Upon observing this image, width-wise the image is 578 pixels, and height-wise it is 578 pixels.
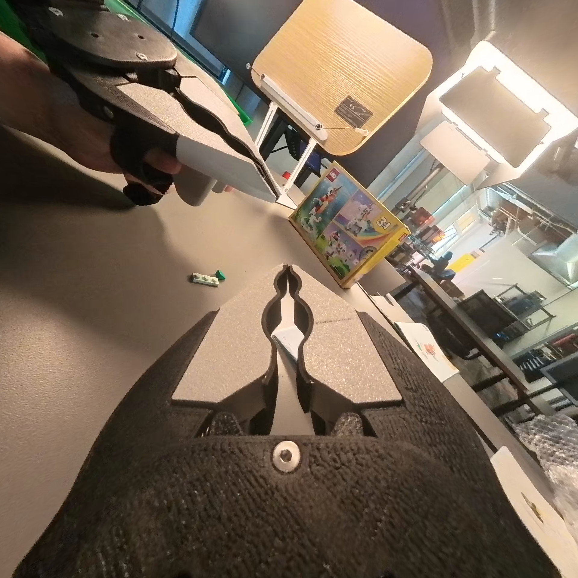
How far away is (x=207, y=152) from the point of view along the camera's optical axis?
142mm

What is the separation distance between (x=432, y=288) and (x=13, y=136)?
2.39 metres

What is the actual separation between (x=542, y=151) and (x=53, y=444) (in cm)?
67.5

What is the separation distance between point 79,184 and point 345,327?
9.77 inches

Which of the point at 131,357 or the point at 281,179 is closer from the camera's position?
the point at 131,357

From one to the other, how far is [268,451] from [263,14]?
160.3 centimetres

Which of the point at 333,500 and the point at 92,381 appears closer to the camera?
the point at 333,500

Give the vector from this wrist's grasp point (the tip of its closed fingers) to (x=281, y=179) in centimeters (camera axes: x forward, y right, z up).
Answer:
(61.0, -2.3, 33.1)

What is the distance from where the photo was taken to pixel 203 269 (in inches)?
9.07

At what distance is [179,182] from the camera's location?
17.5 cm

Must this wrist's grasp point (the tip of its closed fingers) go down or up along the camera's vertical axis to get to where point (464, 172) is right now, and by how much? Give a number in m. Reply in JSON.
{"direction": "up", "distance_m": 0.294}

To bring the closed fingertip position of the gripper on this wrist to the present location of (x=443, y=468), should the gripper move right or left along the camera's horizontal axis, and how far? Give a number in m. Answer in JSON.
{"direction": "right", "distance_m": 0.033}

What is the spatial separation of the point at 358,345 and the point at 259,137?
659mm

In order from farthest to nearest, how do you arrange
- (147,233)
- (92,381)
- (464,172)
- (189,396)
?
(464,172), (147,233), (92,381), (189,396)

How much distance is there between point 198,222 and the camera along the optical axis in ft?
0.92

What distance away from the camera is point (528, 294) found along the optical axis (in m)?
4.68

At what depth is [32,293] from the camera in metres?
0.13

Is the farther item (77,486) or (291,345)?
(291,345)

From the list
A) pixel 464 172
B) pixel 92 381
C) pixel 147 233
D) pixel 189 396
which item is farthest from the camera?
pixel 464 172

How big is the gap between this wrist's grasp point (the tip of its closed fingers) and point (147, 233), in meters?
0.14

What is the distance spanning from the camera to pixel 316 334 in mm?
86

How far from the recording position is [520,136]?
1.307 feet

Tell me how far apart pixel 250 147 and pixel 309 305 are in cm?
12.1

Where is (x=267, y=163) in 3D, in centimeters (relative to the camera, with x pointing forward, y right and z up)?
(256.8, -22.8, 132.8)

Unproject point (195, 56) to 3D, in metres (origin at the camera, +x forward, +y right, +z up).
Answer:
(2.106, -0.812, 2.023)

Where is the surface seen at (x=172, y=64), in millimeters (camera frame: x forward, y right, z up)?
(161, -78, 149)

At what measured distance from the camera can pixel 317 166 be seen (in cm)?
171.2
